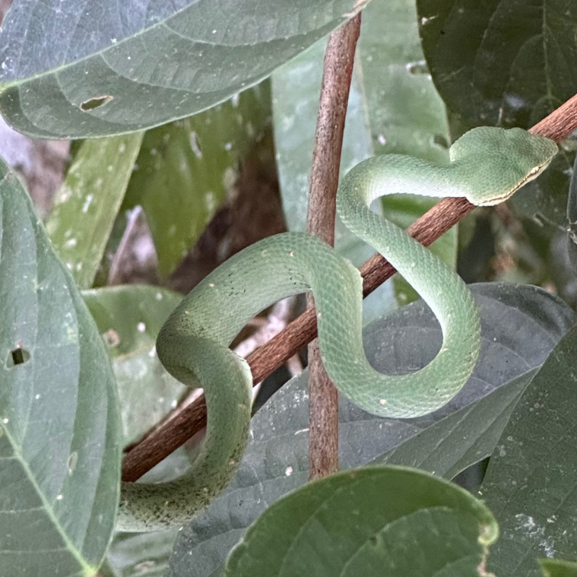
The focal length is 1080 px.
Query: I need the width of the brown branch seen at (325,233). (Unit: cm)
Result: ~1.0 cm
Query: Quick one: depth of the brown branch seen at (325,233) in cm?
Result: ~40.7 cm
